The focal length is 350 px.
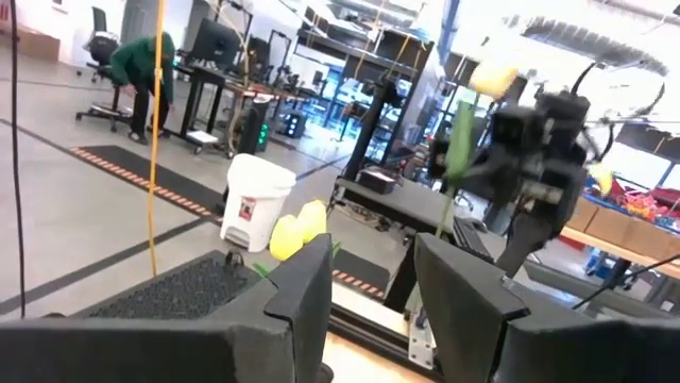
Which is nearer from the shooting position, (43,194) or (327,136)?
(43,194)

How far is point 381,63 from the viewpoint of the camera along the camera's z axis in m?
5.21

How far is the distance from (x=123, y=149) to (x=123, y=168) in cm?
54.1

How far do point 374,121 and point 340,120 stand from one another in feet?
13.68

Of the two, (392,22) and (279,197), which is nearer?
(279,197)

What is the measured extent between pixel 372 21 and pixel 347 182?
4754mm

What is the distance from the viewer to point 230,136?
180.95 inches

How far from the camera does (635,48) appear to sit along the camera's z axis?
3781mm

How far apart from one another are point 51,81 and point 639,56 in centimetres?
744.6

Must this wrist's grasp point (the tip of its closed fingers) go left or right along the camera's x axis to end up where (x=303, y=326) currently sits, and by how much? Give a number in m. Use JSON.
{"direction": "left", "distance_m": 0.018}

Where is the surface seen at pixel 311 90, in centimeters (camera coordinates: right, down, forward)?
(-48.5, -162.7, 538.4)

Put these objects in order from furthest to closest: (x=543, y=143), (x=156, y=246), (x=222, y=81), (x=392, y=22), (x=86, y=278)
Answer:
(x=392, y=22) → (x=222, y=81) → (x=156, y=246) → (x=86, y=278) → (x=543, y=143)

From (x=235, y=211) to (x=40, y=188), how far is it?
1.35 meters

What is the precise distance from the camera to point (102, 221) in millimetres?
2285

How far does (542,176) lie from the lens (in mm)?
377

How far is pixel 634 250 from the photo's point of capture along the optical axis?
7.115 feet

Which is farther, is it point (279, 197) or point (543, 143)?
point (279, 197)

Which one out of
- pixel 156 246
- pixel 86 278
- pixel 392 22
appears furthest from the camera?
pixel 392 22

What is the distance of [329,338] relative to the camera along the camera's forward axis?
67.8cm

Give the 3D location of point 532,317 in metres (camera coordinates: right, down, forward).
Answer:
(0.032, 0.021, 0.058)

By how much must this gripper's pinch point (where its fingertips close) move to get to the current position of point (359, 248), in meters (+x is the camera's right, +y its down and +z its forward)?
(0.147, 0.481, 3.134)

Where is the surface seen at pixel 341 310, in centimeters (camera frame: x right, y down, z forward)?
(-0.3, 25.0, 74.9)

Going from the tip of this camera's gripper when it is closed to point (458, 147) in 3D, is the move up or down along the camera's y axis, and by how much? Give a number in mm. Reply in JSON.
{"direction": "up", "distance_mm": 74}

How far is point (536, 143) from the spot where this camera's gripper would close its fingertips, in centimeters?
35.5

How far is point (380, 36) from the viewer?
5213 millimetres

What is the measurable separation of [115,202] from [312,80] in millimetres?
3583

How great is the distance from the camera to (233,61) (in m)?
4.20
